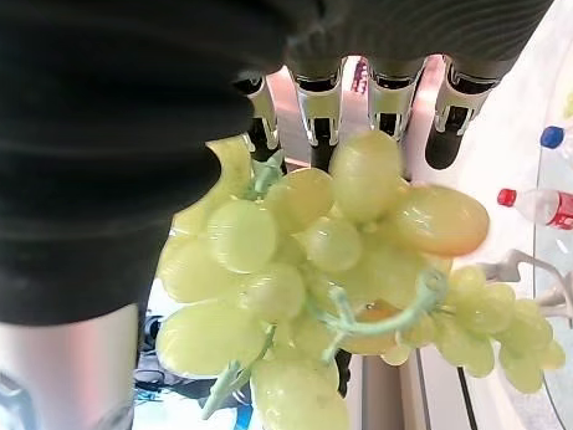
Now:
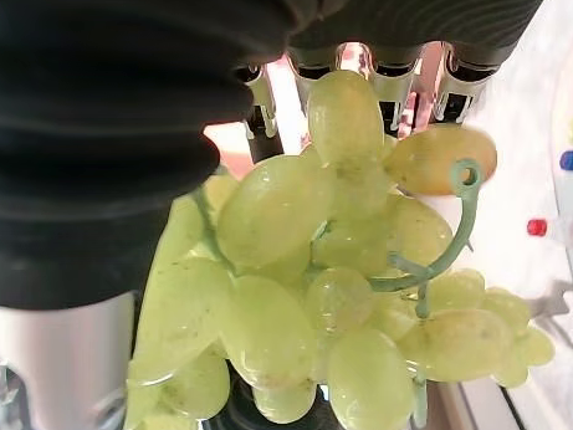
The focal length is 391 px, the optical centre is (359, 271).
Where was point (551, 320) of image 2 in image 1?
[502, 285]
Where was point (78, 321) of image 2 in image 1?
on the gripper
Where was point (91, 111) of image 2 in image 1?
on the gripper
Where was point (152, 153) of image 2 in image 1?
on the gripper
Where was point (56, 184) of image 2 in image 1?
on the gripper
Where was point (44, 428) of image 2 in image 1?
on the gripper
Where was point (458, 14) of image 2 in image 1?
on the gripper
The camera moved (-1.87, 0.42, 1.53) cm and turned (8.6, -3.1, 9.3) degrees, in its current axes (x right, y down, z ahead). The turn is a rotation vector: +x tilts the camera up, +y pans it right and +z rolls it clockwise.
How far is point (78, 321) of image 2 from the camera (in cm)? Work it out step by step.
In image 1: it moves with the camera, so can't triangulate
Depth ≈ 5.2 cm
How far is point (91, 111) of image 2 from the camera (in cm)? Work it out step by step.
In image 1: it moves with the camera, so can't triangulate
Depth ≈ 4.3 cm
